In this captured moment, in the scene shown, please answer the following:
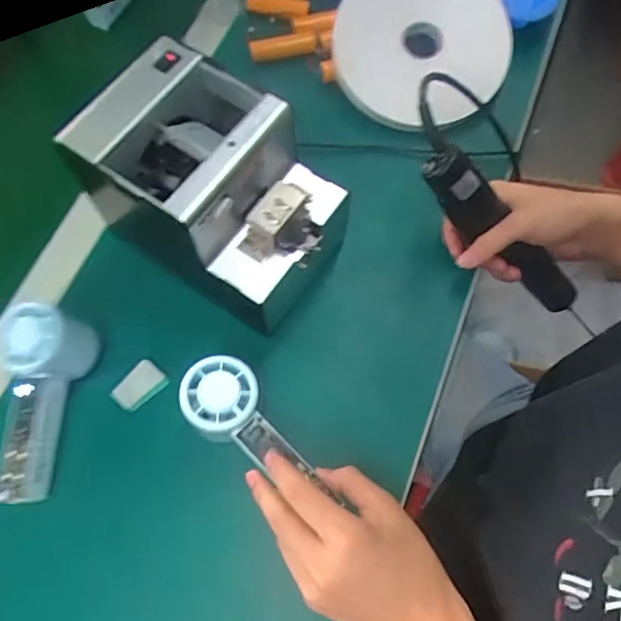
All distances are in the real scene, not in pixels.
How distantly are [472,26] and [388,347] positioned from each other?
2.043 ft

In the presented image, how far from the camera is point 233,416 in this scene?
0.409 metres

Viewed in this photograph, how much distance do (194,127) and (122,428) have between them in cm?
26.1

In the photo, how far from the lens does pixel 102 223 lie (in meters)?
0.490

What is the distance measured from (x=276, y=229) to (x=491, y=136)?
327mm

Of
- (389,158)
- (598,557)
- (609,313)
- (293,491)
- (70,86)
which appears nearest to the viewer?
(598,557)

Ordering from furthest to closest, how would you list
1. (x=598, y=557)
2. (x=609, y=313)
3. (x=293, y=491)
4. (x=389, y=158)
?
1. (x=609, y=313)
2. (x=389, y=158)
3. (x=293, y=491)
4. (x=598, y=557)

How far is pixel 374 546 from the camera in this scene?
1.084 ft

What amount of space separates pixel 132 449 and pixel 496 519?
1.007ft

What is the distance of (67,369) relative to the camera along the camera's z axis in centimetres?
46.1

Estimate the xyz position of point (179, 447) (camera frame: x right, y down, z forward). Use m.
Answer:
(-0.116, 0.122, 0.488)

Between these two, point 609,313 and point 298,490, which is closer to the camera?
point 298,490

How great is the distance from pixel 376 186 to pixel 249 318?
18.9cm

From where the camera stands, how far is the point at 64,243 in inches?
19.81

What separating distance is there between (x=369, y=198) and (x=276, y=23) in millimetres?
230

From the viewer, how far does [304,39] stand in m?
0.615

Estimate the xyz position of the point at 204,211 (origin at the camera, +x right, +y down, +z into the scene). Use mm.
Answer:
(-73, -68, 380)

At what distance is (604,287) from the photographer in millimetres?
1202

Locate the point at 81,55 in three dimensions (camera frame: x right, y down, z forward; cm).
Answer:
(-30.9, -34.4, 74.0)

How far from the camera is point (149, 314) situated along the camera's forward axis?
0.475m

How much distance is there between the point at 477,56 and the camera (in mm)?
913

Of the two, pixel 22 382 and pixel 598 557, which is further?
pixel 22 382
